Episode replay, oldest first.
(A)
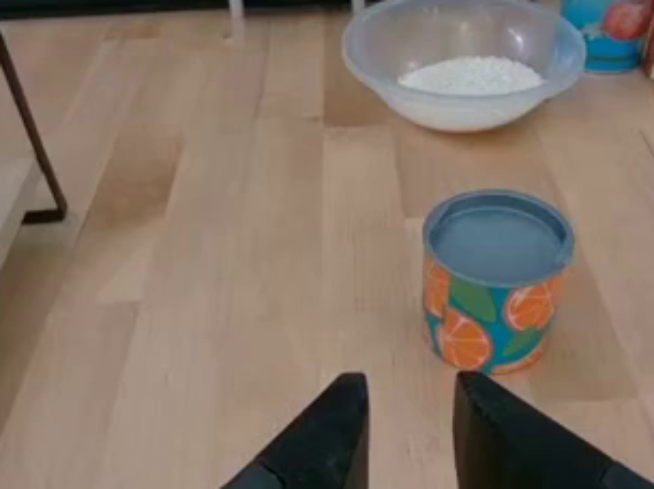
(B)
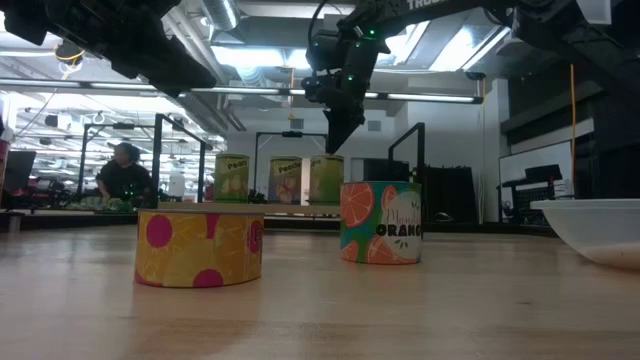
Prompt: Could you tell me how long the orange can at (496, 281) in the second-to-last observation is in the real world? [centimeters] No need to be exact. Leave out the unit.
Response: 8

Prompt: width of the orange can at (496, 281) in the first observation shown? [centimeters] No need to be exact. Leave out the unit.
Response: 6

